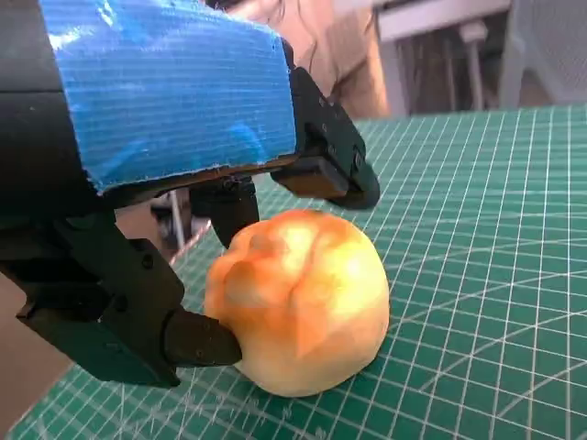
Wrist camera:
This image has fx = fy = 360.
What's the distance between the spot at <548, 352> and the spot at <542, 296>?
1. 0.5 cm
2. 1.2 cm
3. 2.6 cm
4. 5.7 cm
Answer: 3. 2.6 cm
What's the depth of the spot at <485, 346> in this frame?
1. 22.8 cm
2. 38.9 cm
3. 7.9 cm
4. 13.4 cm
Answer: 4. 13.4 cm
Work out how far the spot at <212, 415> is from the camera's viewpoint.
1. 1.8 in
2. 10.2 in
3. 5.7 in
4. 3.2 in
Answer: 3. 5.7 in
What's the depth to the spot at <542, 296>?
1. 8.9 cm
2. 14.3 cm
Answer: 2. 14.3 cm
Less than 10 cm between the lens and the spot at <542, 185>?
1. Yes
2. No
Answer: 2. No
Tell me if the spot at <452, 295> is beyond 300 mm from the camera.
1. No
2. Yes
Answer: 1. No
